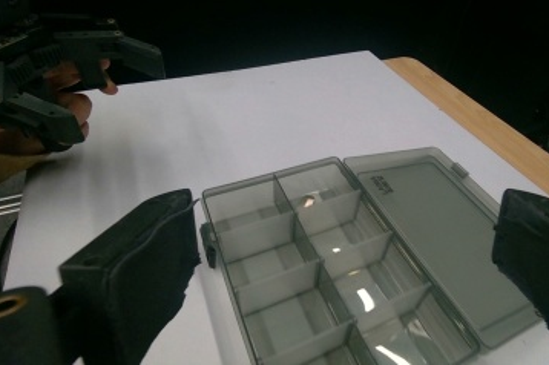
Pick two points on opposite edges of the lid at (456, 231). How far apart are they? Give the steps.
Real span ≈ 19.7 cm
Opposite edges: (398, 152), (526, 326)
Span in the image = √((526 - 398)² + (326 - 152)²) = 216 px
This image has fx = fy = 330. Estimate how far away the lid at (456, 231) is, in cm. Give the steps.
Depth = focal length · real span / span in the image = 330 · 19.7 / 216 = 30.1 cm
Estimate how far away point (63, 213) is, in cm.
30.3
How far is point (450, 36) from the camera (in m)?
1.227
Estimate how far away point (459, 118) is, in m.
0.496
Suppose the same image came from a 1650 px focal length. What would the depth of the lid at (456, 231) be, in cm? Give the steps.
Depth = focal length · real span / span in the image = 1650 · 19.7 / 216 = 150.5 cm
